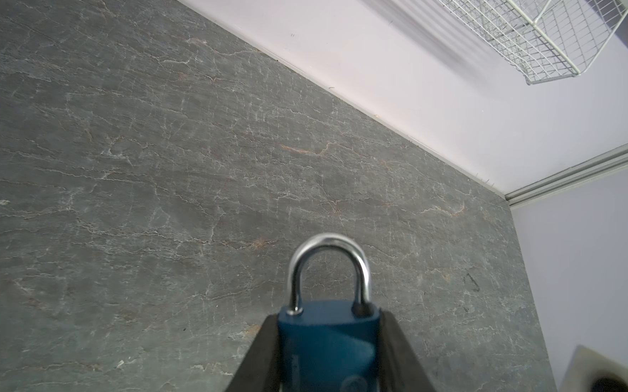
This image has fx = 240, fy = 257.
<question>Report the depth value at point (112,234). Answer in cm. Roughly is fine.</question>
<answer>It's 28 cm away.</answer>
<question>I need to know which of point (601,29) and point (605,131) is farther from the camera.</question>
<answer>Point (605,131) is the more distant one.</answer>
<question>Check whether the distance from the camera to point (223,162) is below 50 cm. Yes or no?</question>
<answer>Yes</answer>
